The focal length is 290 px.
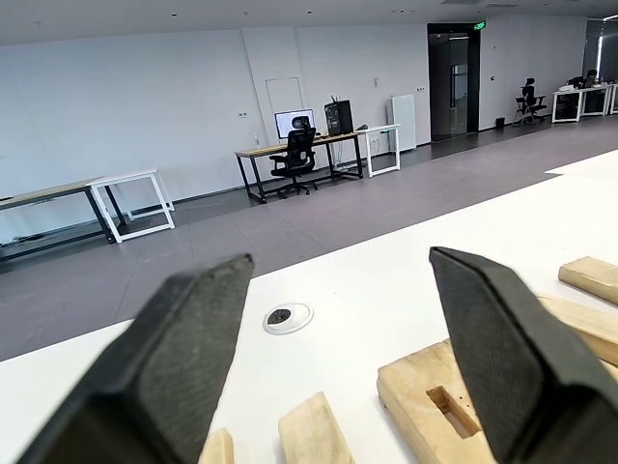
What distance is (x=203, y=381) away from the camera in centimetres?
6.7

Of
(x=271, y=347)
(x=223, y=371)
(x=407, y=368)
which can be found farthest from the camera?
(x=271, y=347)

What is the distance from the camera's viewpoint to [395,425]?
8.23 inches

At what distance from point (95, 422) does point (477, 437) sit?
196mm

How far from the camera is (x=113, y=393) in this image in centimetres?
4.7

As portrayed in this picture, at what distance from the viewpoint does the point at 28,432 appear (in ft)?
0.876

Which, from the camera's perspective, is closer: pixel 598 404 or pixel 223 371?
pixel 598 404

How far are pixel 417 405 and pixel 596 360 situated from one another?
16.9cm

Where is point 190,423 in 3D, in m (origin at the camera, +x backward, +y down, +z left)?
(-0.062, 0.038, 0.027)

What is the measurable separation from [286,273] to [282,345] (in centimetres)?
15.1

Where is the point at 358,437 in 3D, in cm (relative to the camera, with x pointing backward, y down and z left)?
(-20.5, 13.3, -2.8)

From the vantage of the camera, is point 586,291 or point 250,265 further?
point 586,291

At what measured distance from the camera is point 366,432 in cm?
20.7

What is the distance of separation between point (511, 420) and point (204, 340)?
0.222ft

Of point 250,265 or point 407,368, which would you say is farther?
point 407,368

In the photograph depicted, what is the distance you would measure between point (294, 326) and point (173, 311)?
0.294 m

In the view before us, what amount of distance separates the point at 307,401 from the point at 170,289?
195mm

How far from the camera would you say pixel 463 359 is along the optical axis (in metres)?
0.079

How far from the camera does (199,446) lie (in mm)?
64

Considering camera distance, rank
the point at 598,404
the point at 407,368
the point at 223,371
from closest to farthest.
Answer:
the point at 598,404 < the point at 223,371 < the point at 407,368

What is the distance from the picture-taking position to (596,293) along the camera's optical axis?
291 mm

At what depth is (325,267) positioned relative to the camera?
1.493 feet

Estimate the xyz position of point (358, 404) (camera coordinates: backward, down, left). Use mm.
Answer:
(-232, 125, -32)
